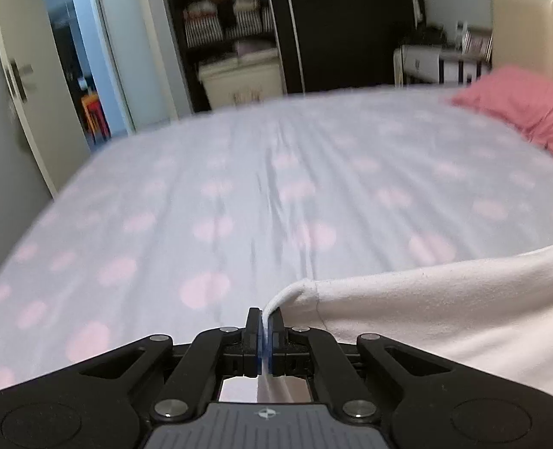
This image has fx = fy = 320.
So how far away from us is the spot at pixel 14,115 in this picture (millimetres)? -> 1292 mm
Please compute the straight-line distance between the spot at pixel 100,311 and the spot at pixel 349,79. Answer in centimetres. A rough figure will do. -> 213 cm
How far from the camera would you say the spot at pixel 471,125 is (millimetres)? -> 832 mm
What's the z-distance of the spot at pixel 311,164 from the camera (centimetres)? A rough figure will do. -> 70 cm
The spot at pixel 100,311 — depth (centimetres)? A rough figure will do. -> 41 cm
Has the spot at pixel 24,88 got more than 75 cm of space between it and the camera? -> Yep
